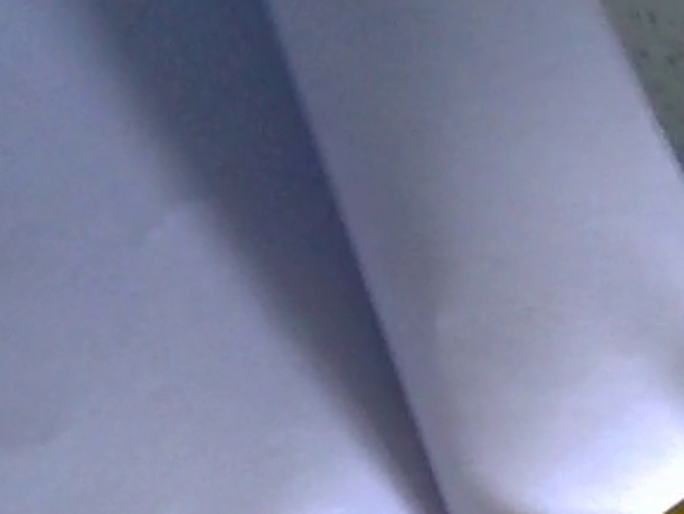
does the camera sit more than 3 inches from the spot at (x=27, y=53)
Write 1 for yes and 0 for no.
1
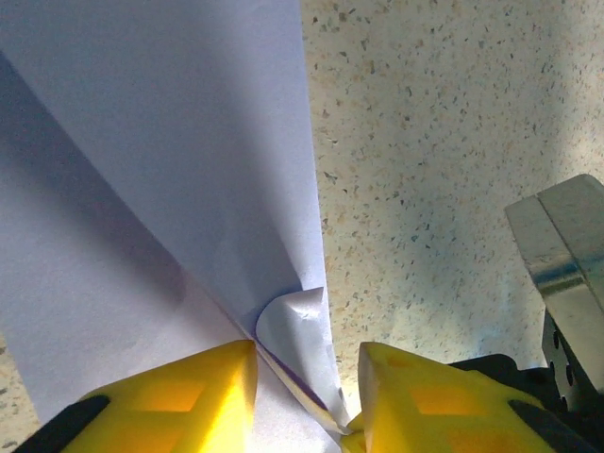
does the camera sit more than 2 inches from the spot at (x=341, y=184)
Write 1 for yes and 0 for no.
1
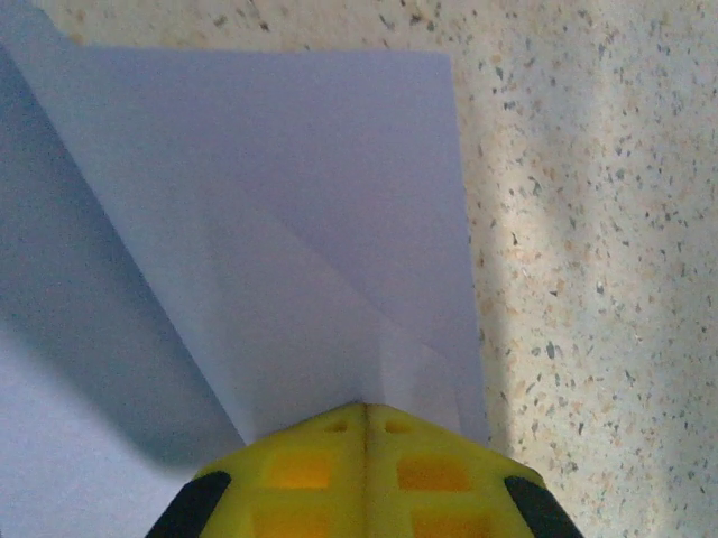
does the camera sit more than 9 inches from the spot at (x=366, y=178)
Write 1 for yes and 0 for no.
0
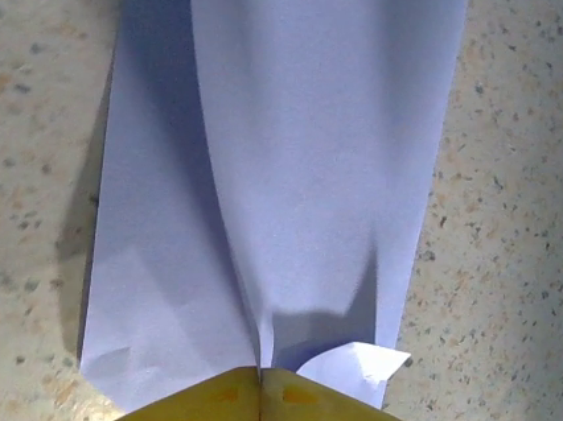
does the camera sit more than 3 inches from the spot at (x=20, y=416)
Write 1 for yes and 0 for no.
1
